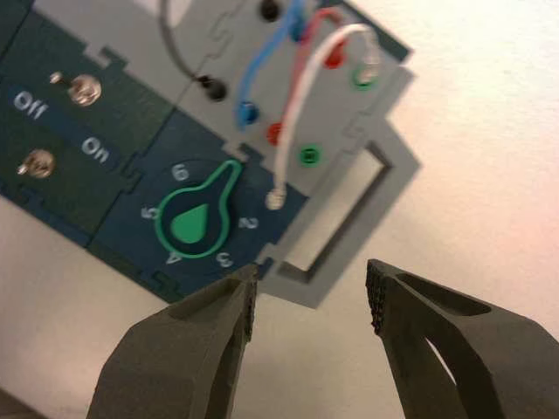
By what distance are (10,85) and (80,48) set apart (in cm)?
4.9

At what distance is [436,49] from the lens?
0.988 feet

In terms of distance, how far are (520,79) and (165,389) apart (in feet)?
1.161

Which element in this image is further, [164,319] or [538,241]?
[538,241]

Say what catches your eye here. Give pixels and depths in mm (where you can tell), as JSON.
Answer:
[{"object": "knob", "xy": [196, 219], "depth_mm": 215}, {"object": "white wire", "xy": [298, 95]}]

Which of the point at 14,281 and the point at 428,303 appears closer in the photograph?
the point at 428,303

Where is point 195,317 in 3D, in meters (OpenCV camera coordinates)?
(-0.020, 0.026, 0.089)

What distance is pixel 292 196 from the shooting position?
0.764ft

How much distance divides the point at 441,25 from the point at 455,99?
60 mm

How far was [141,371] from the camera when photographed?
70mm

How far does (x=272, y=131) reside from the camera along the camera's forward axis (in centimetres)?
22.6

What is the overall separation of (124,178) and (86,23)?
0.304 ft

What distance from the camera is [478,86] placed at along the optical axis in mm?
305

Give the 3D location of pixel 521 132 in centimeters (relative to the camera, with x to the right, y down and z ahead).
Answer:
(20.7, -6.6, 31.0)

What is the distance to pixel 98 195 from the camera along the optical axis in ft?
0.766

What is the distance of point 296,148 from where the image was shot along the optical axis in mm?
229

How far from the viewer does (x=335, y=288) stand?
331mm

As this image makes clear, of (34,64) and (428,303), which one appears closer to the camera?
(428,303)
